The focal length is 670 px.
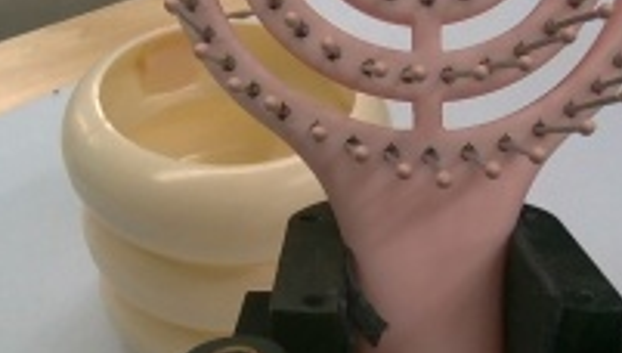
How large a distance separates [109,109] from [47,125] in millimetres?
156

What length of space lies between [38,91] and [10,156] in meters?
0.087

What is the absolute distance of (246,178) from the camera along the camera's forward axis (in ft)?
0.605

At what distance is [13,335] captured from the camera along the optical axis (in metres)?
0.257

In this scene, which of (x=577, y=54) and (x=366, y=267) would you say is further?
(x=577, y=54)

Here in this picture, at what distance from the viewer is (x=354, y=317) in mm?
91

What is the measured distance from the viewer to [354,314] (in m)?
0.091

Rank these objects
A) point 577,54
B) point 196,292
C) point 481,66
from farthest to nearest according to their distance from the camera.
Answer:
point 577,54
point 196,292
point 481,66

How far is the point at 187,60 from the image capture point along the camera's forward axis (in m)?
0.248

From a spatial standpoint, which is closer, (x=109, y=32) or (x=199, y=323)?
(x=199, y=323)

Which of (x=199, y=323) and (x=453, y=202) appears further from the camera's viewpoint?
(x=199, y=323)

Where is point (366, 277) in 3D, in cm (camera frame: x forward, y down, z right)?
(9.3, 1.4, 0.8)

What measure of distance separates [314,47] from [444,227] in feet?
0.096

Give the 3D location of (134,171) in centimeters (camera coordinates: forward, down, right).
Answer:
(18.8, -0.1, -4.8)

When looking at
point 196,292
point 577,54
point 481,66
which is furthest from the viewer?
point 577,54

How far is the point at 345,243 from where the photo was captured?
9.5 centimetres

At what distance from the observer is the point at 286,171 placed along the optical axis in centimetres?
18.6

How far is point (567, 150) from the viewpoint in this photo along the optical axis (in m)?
0.361

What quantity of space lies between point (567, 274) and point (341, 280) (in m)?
0.028

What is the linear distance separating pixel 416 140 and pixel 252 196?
0.100 metres

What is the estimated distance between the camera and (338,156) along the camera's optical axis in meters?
0.091

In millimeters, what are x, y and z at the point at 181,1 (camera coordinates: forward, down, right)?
(89, -22, -16)
